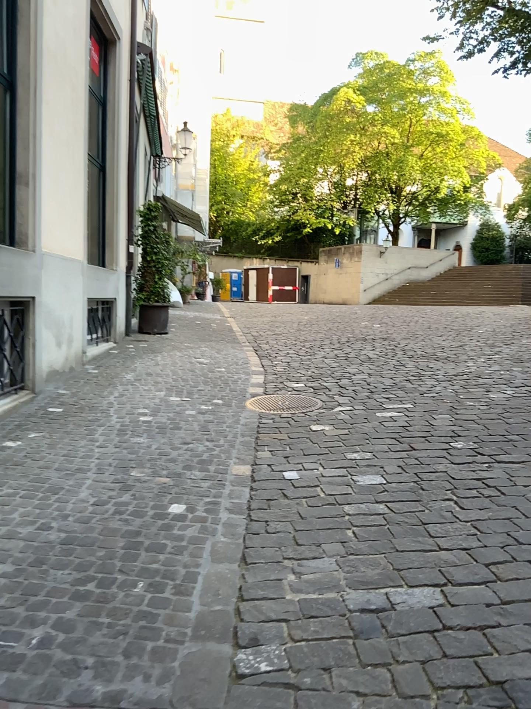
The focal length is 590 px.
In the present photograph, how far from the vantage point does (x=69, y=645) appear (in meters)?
1.98

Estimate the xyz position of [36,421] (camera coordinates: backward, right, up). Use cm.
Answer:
(-448, -174, -56)

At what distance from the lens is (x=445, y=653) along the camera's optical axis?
2004 millimetres

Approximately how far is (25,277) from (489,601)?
3901 millimetres

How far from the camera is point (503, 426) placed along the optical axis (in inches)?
182

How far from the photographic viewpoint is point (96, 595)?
2.26 m

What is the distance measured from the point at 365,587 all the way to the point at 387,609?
16 cm

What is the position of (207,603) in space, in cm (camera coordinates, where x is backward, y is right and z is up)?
(-224, -22, -98)

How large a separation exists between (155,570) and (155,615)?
302 mm

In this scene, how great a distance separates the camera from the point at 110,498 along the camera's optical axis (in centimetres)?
315

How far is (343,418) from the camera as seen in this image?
4836 millimetres

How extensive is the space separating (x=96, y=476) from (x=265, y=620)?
166cm

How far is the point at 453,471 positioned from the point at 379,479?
52cm

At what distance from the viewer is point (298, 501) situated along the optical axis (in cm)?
321

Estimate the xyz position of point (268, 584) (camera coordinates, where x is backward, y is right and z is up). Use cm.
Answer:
(-238, 2, -96)

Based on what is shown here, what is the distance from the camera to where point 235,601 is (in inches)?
89.2

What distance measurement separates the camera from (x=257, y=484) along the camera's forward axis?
135 inches
